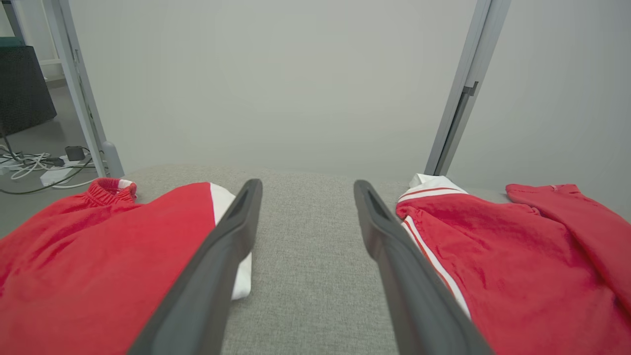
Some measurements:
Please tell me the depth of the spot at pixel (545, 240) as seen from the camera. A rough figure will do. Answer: About 25 centimetres
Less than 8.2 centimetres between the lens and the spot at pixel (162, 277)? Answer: No
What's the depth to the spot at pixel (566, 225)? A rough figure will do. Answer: About 25 centimetres
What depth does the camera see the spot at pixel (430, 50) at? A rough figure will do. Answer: About 54 centimetres
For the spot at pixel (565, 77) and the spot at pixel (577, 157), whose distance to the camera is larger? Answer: The spot at pixel (577, 157)
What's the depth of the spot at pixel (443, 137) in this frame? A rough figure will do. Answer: About 64 centimetres
